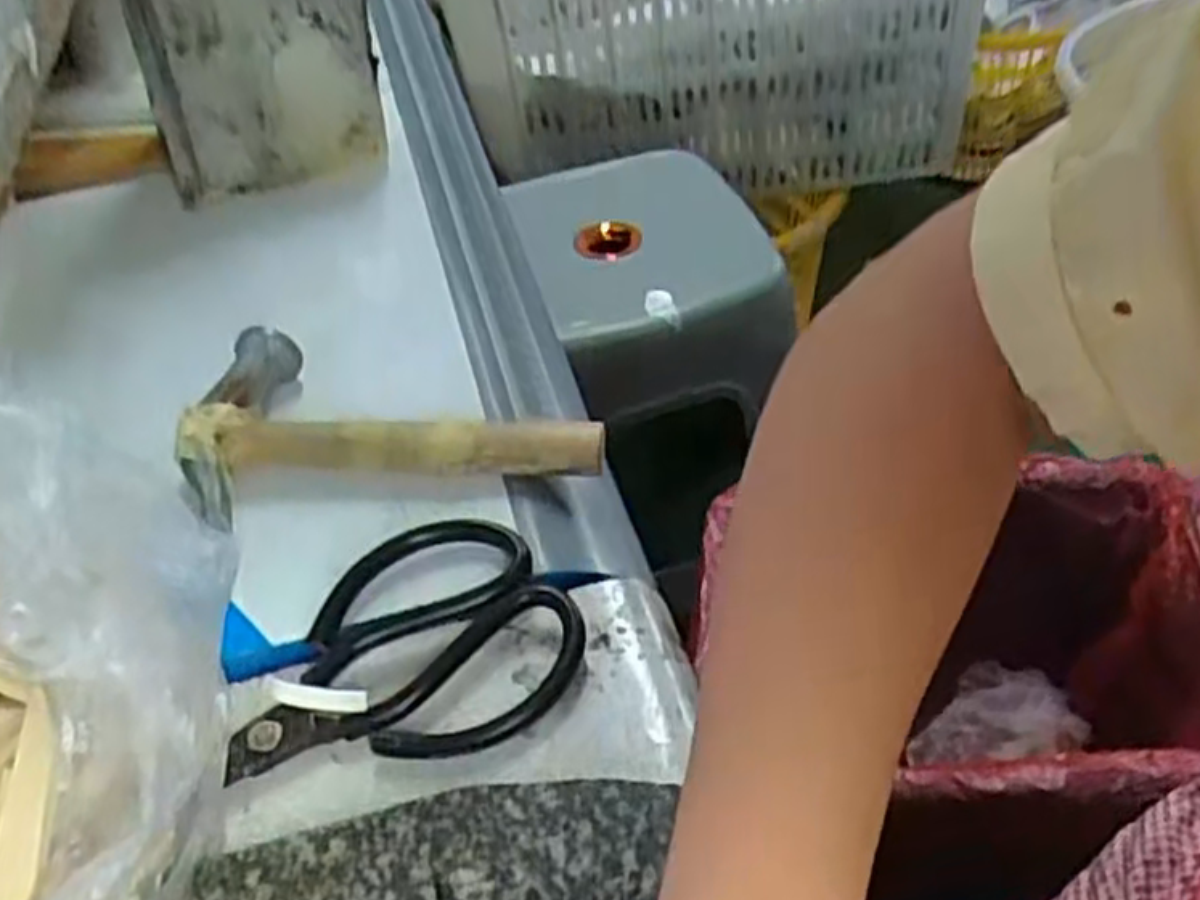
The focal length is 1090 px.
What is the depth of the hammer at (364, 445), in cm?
48.1
